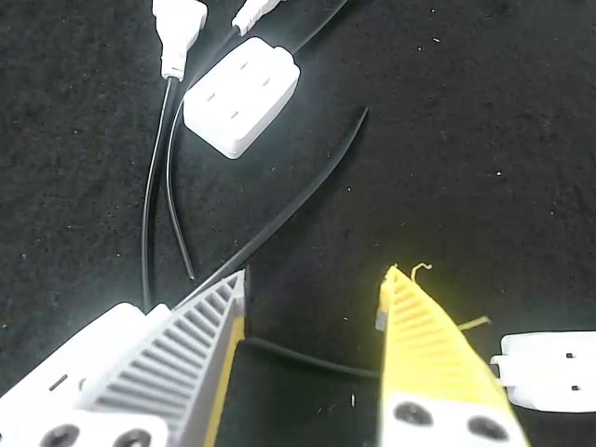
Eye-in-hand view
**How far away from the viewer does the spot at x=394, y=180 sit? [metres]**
0.195 m

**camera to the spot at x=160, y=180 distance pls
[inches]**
6.8 in

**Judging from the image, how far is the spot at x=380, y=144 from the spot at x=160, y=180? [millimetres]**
101 mm

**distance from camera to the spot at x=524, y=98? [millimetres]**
228 mm

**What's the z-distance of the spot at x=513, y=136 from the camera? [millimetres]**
217 mm

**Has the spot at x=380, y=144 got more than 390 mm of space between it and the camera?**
no

